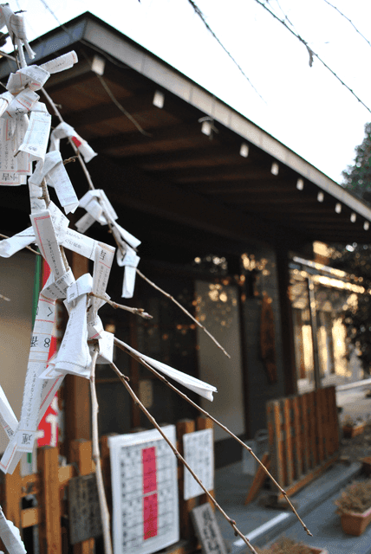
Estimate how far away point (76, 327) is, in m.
0.594
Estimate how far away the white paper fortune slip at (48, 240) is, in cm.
68.0
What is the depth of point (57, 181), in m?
0.841
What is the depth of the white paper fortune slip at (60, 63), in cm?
88.6
